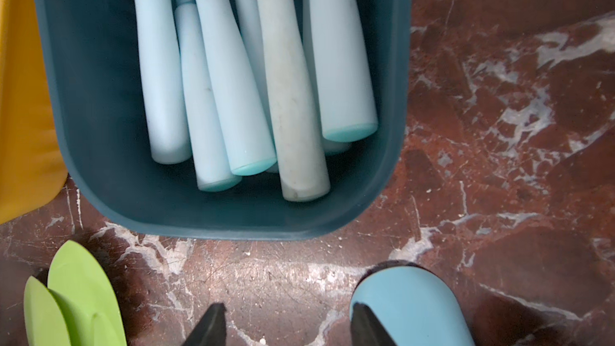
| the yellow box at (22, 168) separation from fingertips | 186 millimeters |
